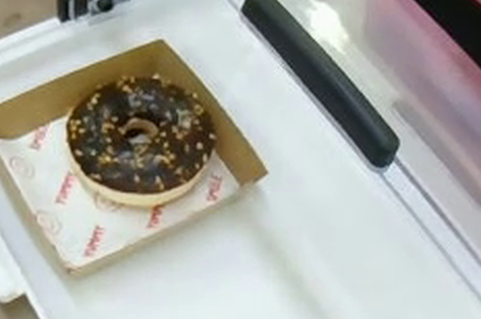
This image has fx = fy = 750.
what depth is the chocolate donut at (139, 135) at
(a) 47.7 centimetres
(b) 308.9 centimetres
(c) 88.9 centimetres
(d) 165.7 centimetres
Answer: (a)
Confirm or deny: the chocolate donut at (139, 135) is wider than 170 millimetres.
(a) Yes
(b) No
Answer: (b)
